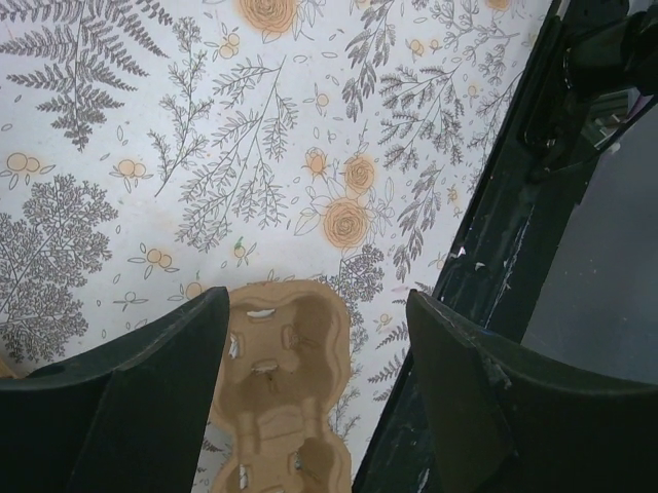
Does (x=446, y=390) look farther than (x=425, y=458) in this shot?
No

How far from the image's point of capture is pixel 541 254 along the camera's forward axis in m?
0.419

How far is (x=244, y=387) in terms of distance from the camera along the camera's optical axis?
0.298 meters

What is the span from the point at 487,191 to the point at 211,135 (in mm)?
260

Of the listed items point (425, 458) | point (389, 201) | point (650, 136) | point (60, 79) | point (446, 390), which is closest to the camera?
point (446, 390)

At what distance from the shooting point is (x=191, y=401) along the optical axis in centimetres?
11.0

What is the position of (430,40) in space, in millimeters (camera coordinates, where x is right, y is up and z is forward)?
(93, 179, 341)

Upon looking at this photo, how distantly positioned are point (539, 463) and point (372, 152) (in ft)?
0.955

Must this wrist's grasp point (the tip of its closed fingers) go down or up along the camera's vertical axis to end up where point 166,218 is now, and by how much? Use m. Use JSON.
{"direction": "up", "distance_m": 0.040}

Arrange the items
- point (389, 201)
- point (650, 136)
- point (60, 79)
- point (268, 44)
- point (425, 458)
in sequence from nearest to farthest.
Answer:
point (60, 79)
point (268, 44)
point (389, 201)
point (425, 458)
point (650, 136)

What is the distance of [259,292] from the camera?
26.1 cm

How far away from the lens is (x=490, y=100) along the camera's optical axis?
14.68 inches

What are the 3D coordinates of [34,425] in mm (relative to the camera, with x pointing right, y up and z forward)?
(-37, -23, 51)

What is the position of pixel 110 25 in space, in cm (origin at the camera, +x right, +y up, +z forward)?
(-13.3, 14.2, 25.1)

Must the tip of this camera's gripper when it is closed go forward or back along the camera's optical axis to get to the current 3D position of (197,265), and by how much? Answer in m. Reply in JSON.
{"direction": "forward", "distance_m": 0.137}

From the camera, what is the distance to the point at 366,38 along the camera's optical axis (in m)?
0.318

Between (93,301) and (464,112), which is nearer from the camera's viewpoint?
(93,301)

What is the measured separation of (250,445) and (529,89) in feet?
1.312

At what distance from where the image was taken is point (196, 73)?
273mm

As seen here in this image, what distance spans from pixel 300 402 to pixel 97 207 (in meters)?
0.191

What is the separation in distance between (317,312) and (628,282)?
1.382 ft

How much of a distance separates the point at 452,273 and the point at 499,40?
0.220m

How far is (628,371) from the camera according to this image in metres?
0.502

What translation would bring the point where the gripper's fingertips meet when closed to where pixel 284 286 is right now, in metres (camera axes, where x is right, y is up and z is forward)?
(-0.023, -0.006, 0.118)

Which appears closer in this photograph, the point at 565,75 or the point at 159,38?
the point at 159,38

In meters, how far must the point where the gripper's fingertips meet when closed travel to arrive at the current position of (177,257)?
0.165

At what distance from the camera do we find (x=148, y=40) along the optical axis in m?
0.260
